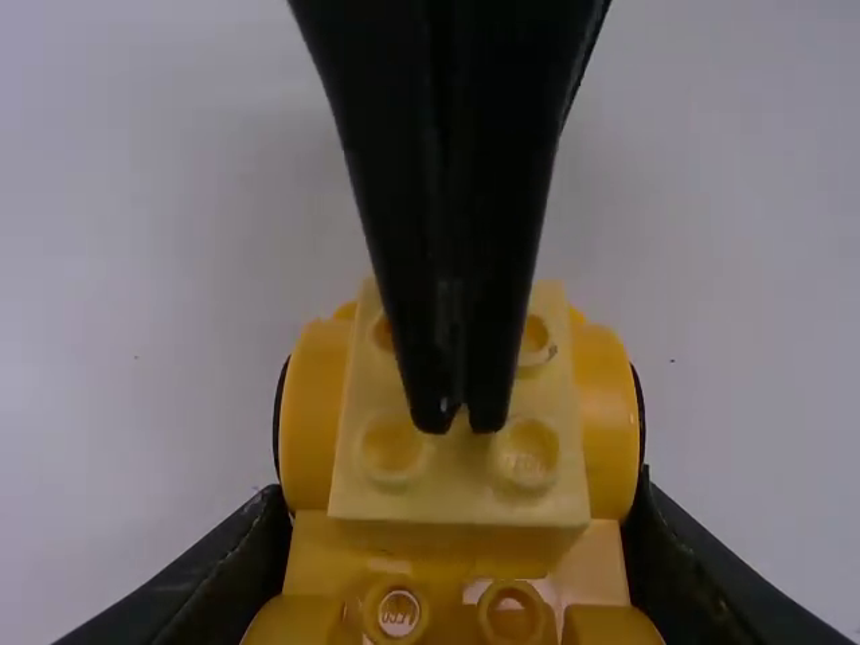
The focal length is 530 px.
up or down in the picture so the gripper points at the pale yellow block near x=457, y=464 up
